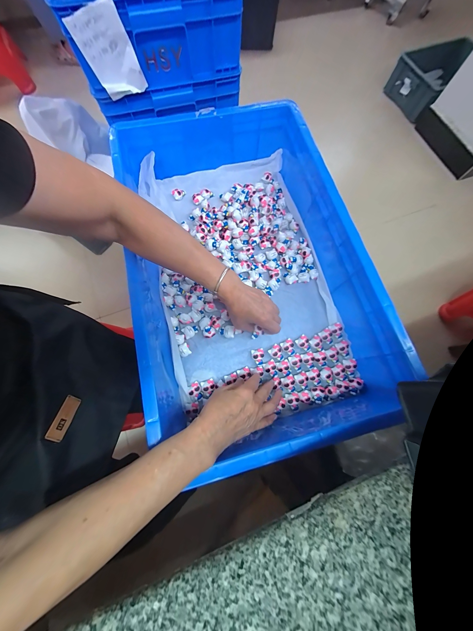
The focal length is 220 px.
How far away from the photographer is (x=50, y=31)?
4.823 feet

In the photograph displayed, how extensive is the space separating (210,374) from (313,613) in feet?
1.045

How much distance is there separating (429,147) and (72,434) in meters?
2.060

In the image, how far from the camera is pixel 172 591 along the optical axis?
162 millimetres

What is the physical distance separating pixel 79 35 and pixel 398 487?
913 mm

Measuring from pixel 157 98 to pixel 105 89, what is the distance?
0.124 m

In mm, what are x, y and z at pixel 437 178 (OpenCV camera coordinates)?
(1178, -804, 1272)

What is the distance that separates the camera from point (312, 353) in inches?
17.49

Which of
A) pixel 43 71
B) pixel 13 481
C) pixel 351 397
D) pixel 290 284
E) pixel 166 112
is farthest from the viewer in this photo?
pixel 43 71

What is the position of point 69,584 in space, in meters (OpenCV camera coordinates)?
(-0.134, 0.215, 0.174)

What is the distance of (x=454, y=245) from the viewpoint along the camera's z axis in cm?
103.0

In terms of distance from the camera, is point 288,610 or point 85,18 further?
point 85,18

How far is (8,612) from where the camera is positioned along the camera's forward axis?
154 millimetres

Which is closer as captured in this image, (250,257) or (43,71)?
(250,257)

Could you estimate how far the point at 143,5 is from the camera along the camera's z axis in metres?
0.452

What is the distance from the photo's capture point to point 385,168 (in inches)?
60.44

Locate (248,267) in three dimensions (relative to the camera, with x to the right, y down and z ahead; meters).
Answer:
(0.028, -0.110, 0.499)

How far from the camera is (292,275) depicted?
19.47 inches

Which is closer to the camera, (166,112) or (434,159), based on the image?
(166,112)

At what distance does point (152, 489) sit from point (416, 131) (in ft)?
6.854

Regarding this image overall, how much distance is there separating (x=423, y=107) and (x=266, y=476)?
208.9cm

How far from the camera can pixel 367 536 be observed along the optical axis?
6.86 inches

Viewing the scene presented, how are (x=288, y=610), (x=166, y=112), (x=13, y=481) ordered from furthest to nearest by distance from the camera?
1. (x=166, y=112)
2. (x=13, y=481)
3. (x=288, y=610)
